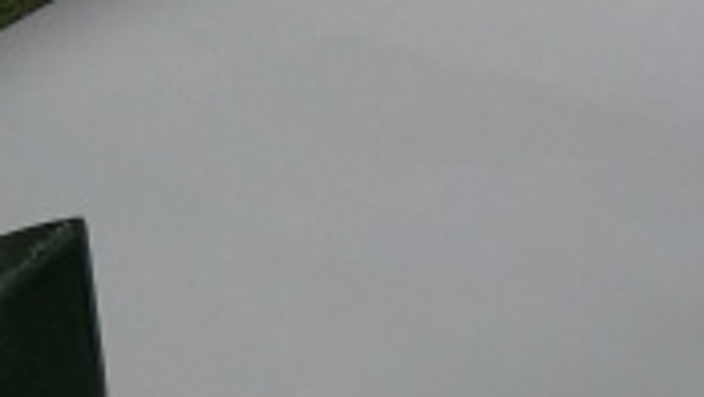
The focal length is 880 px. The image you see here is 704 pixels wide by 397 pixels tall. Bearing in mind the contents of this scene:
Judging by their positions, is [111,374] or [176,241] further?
[176,241]

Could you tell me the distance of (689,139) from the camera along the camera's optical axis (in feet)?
1.031

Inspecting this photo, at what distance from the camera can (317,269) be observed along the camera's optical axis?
0.990ft

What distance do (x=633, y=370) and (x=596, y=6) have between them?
0.671ft

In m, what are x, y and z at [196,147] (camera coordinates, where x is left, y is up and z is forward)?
(0.063, 0.021, 0.368)

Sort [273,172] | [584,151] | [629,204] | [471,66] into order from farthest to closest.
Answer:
[471,66] > [273,172] > [584,151] > [629,204]

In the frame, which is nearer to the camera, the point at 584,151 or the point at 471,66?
the point at 584,151

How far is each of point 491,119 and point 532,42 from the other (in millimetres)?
57

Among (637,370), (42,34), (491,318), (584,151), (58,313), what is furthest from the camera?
(42,34)

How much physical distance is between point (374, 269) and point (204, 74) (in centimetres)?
15.8

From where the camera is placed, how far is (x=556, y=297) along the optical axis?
0.891ft

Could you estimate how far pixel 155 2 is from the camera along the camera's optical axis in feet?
1.559

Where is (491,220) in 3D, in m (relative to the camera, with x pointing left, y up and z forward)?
(-0.049, -0.008, 0.303)

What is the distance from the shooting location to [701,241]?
27.6cm

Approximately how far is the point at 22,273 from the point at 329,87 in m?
0.308

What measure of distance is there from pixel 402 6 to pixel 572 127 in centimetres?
12.9

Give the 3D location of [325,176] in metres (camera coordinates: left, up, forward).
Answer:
(0.009, 0.009, 0.339)

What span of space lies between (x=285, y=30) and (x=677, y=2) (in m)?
0.184

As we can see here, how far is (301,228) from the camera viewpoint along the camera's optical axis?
0.319 metres

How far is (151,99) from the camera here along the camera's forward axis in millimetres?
402

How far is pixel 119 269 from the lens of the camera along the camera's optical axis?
32.1 cm

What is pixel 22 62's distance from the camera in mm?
448
